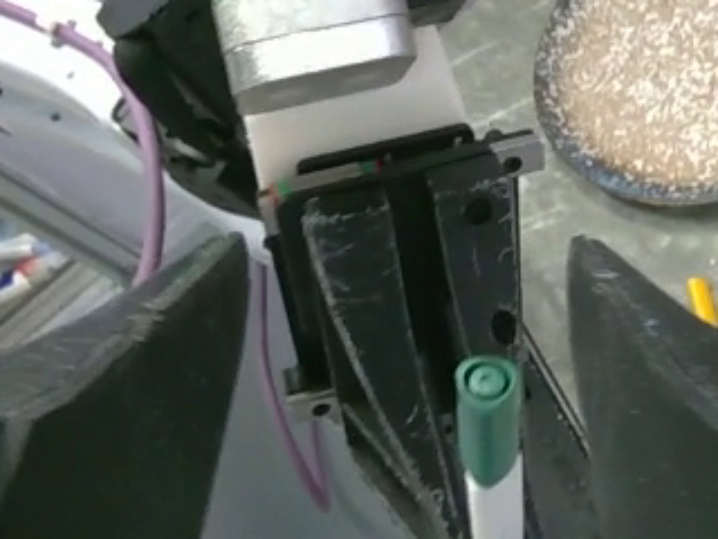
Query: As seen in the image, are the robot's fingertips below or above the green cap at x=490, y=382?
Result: above
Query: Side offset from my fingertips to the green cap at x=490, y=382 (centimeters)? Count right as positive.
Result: 1.6
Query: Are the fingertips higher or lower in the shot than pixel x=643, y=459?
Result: higher
